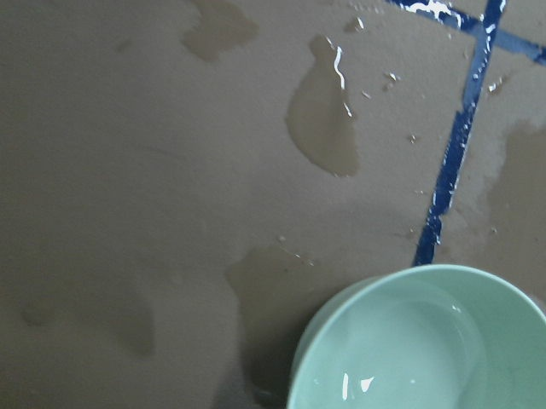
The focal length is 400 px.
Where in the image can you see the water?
[401, 357]

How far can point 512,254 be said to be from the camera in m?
0.204

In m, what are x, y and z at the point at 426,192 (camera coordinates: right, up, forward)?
(0.076, 0.007, 0.198)

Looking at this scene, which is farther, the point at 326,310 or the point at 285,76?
the point at 285,76

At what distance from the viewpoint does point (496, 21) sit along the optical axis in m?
0.204

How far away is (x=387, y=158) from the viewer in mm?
195

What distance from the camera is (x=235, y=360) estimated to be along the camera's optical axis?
18.3cm

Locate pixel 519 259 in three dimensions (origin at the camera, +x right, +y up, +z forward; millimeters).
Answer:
(128, -27, 205)

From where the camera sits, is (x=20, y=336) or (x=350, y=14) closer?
(x=20, y=336)

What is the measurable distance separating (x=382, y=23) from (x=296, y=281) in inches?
5.24

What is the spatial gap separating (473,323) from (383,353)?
4.3cm

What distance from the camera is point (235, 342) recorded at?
183 mm

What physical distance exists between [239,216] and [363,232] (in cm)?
6.0

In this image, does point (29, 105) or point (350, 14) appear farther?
point (350, 14)

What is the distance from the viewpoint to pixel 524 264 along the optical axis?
20.5 centimetres

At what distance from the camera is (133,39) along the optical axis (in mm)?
177

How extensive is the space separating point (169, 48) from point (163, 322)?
0.406 ft

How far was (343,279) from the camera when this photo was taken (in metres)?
0.191
